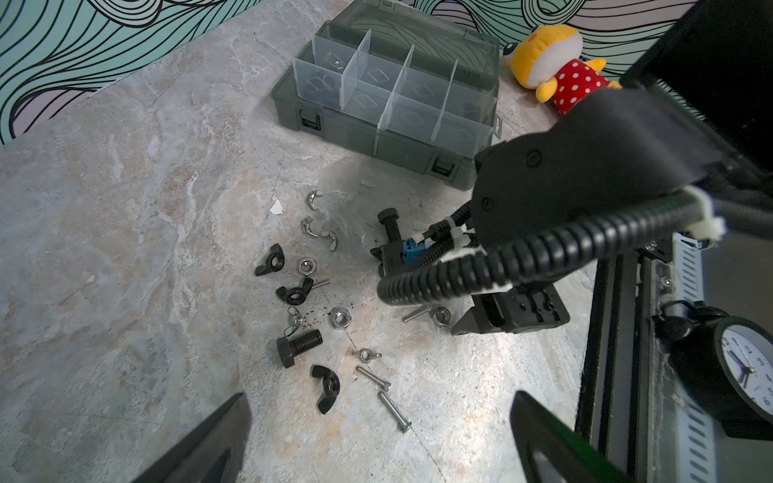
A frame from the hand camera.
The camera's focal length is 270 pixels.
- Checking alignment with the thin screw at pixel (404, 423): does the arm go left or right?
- Right, no doubt.
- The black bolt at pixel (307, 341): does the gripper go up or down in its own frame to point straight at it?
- In the gripper's frame, the vertical direction toward the black bolt at pixel (307, 341) is down.
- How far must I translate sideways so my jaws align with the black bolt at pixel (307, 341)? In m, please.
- Just about 0.072 m to the left.
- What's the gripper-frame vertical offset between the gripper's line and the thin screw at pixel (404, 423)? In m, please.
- Should be 0.162 m down.
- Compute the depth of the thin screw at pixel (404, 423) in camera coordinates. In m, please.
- The camera is 0.250 m from the thin screw at pixel (404, 423).
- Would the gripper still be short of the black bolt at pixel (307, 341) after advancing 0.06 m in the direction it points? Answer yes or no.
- yes
